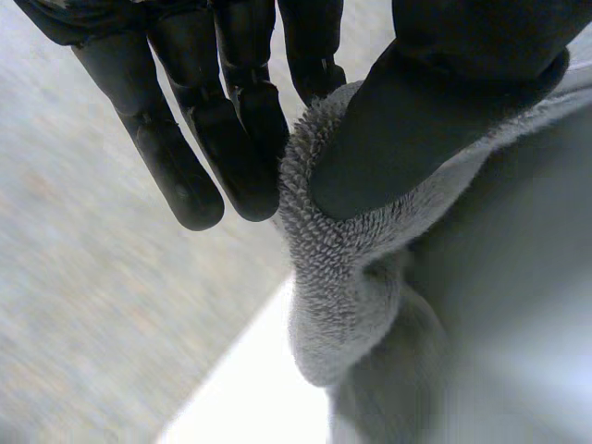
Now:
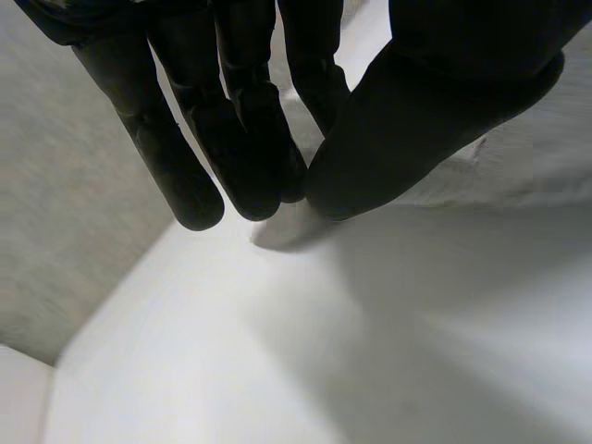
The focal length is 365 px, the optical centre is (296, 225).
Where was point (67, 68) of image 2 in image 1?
[140, 199]
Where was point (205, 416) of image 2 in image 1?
out of view
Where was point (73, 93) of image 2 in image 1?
[144, 221]
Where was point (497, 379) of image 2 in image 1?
out of view
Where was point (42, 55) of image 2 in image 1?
[119, 189]
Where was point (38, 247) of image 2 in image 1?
[103, 376]
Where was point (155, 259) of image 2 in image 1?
[216, 392]
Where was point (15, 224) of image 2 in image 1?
[84, 353]
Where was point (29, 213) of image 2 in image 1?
[97, 341]
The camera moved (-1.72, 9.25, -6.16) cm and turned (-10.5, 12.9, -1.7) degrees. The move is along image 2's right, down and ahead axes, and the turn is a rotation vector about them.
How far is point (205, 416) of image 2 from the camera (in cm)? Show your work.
Match in image 1: out of view, so can't triangulate
Estimated depth: about 27.1 cm
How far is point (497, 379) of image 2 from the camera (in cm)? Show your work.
Match in image 1: out of view, so can't triangulate
Estimated depth: about 16.3 cm
